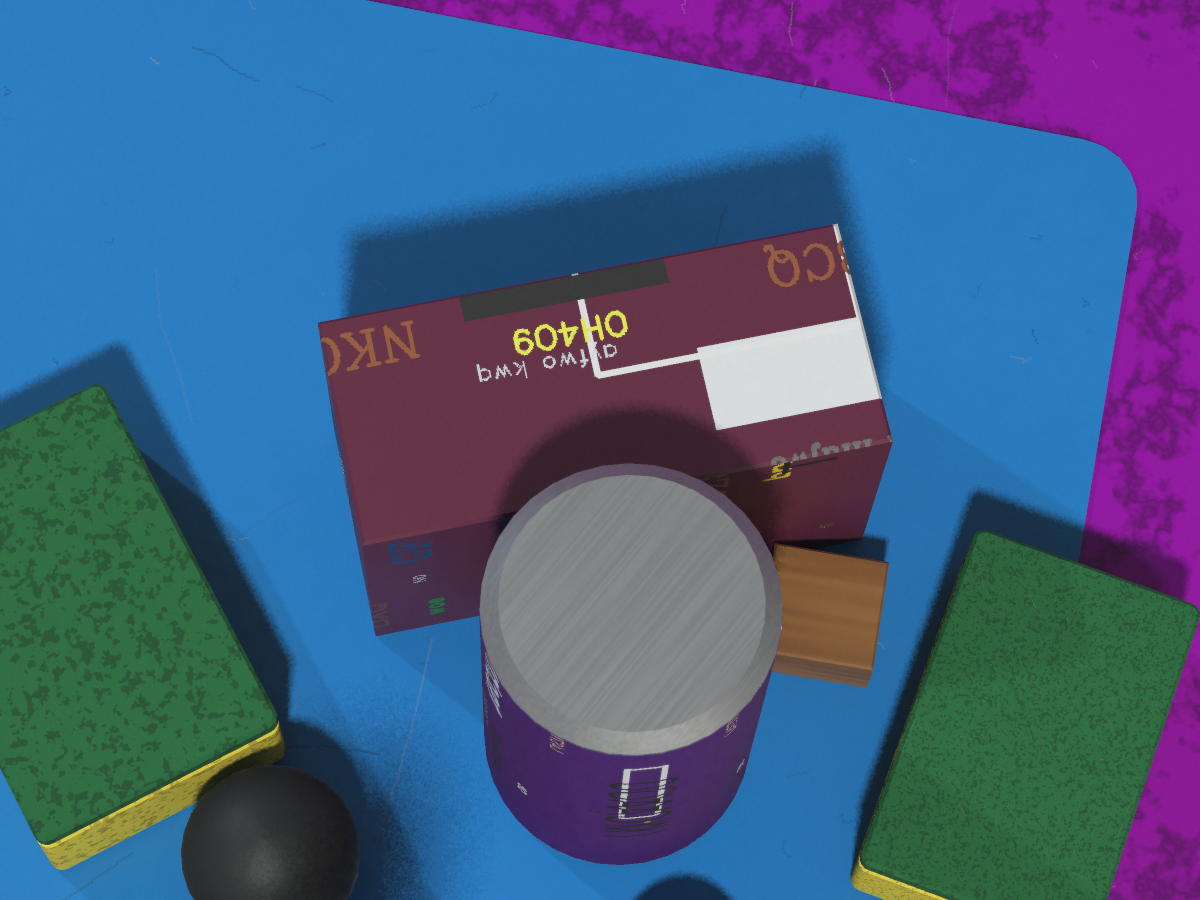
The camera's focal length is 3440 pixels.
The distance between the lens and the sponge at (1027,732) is 83.0cm.
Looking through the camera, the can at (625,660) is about 73.9cm away.
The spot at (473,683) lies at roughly 86.3cm from the camera.
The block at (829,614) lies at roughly 85.2cm from the camera.
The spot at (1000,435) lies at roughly 88.7cm from the camera.
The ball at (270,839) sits 80.5cm from the camera.
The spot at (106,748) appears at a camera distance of 81.9cm.
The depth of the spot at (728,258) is 81.7cm.
